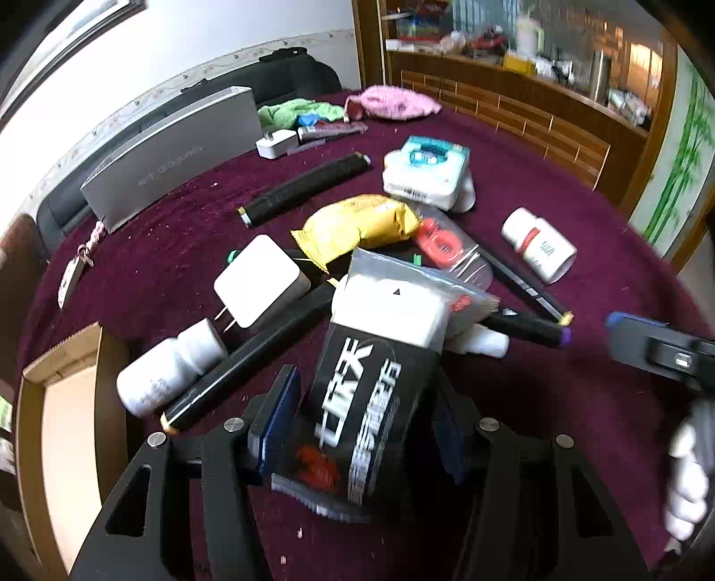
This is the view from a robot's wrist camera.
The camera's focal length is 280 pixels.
camera depth of the spot at <166, 398> (centimetres):
13
direct distance the spot at <397, 484>–the spot at <479, 263> (centimetres):
14
far object the spot at <333, 461> vs the spot at <278, 317>:
spot at <278, 317>
the spot at <218, 280> camera range (centimetres):
16
the spot at <472, 263> z distance from camera (centimetres):
17
camera range to the spot at <479, 263> (centimetres):
17
distance between the spot at <472, 263> and the spot at <218, 280> (centimetres):
17
